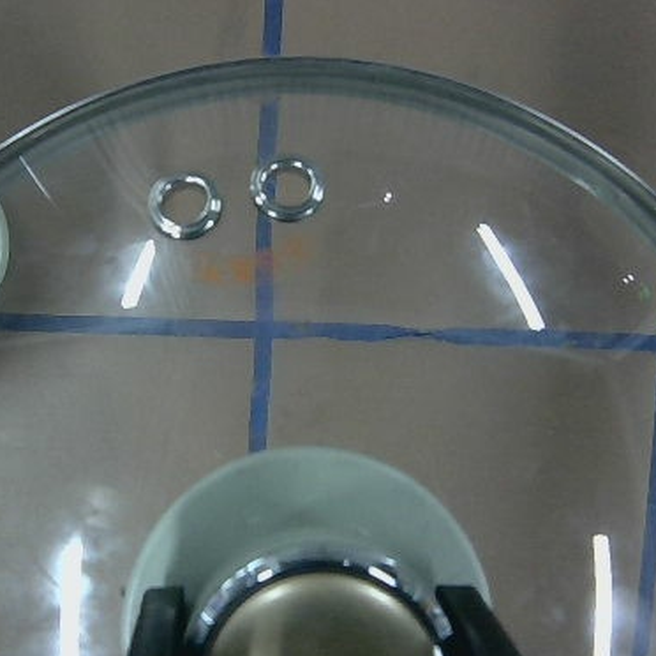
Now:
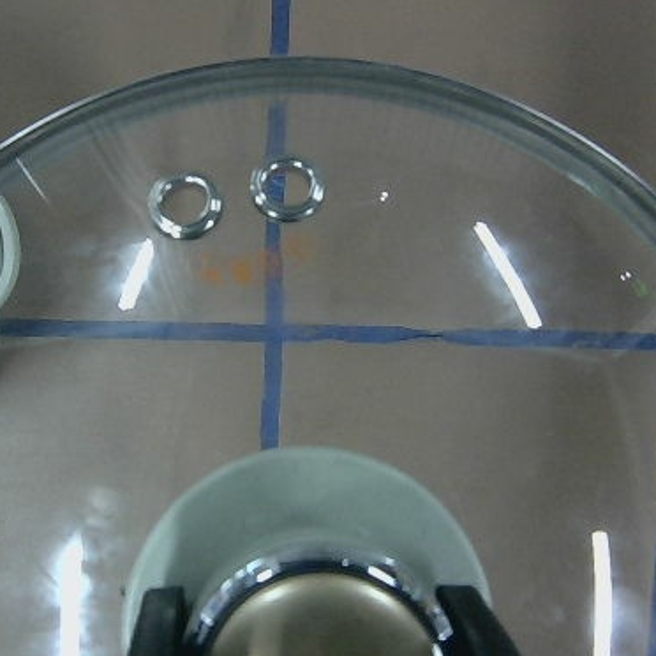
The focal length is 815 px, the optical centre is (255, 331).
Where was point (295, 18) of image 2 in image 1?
[288, 16]
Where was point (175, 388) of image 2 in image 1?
[165, 385]
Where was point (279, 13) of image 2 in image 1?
[272, 10]
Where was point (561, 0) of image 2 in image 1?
[553, 1]
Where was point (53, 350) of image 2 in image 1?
[44, 345]
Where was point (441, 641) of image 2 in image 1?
moved
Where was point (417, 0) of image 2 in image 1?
[409, 0]
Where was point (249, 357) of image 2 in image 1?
[239, 353]
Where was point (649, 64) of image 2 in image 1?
[640, 65]
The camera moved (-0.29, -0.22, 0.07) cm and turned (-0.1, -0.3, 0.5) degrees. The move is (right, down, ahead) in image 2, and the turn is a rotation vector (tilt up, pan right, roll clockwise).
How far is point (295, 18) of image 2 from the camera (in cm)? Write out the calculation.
In image 1: (288, 16)
Lens distortion: small
With the camera's turn undone = (288, 16) rotated by (0.1, 0.3, -0.5) degrees = (290, 14)
Parallax in x = 290 - 295 = -5 px, too small to triangulate
Depth by eye ≈ 44.5 cm
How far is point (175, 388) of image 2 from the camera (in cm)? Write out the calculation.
In image 1: (165, 385)
Lens distortion: small
With the camera's turn undone = (165, 385) rotated by (0.1, 0.3, -0.5) degrees = (170, 384)
Parallax in x = 170 - 175 = -5 px, too small to triangulate
Depth by eye ≈ 46.1 cm
